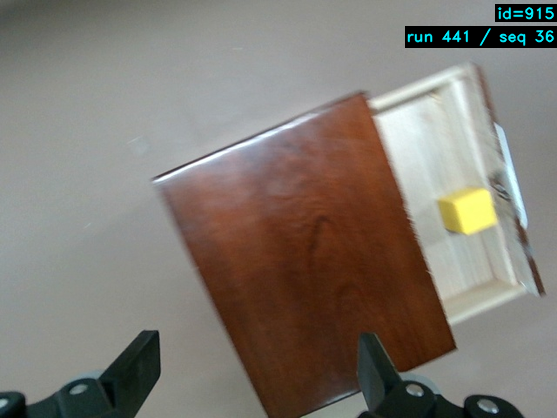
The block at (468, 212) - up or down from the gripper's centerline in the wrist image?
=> Up
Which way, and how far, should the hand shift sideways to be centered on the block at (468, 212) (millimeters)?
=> Right 261 mm
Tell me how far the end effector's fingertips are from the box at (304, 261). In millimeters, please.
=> Approximately 233 mm
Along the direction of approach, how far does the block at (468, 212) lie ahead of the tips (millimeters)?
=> Approximately 289 mm
